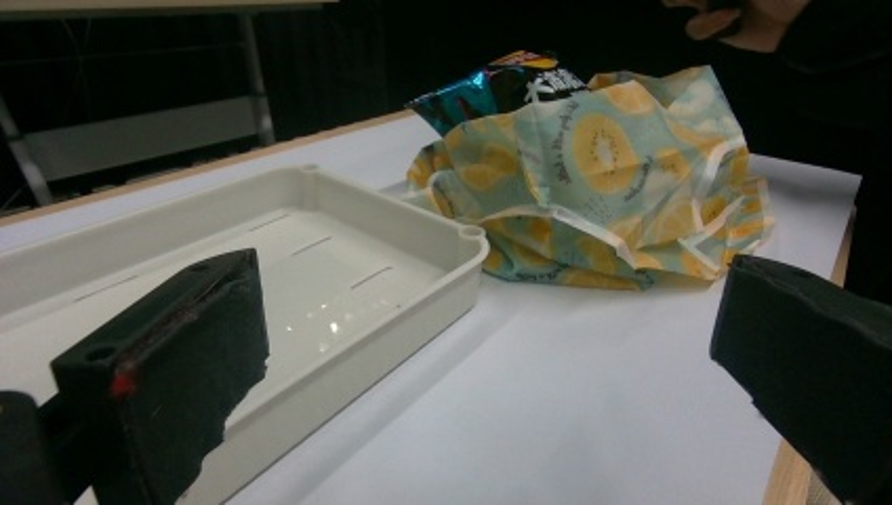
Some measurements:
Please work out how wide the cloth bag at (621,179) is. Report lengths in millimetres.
approximately 122 millimetres
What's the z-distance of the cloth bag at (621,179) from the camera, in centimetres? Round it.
approximately 26 centimetres
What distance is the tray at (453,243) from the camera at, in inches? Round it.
approximately 11 inches
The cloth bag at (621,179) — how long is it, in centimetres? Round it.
approximately 25 centimetres
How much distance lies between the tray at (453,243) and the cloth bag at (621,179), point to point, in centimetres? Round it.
approximately 11 centimetres
